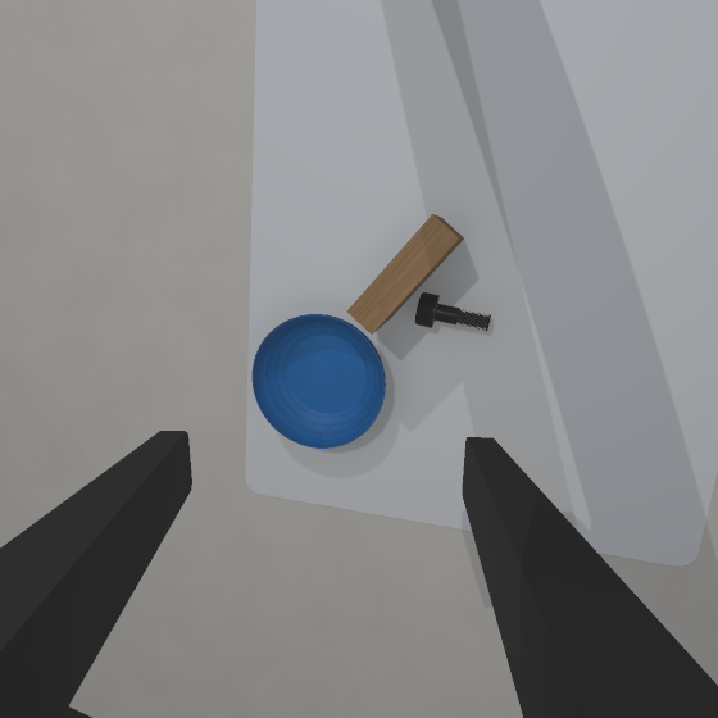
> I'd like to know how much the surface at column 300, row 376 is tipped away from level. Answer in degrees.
0°
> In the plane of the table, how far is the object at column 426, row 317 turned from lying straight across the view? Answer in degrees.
10°
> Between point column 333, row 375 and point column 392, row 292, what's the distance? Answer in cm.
14.5 centimetres
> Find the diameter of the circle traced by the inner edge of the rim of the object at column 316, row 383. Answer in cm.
12.7 centimetres
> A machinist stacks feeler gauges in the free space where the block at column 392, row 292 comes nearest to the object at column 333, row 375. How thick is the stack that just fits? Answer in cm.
2.1 centimetres
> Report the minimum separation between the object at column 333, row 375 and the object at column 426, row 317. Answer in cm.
4.3 centimetres
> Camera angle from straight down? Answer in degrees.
18°
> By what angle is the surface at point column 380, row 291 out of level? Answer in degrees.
0°
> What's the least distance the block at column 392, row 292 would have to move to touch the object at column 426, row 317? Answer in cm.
0.5 centimetres
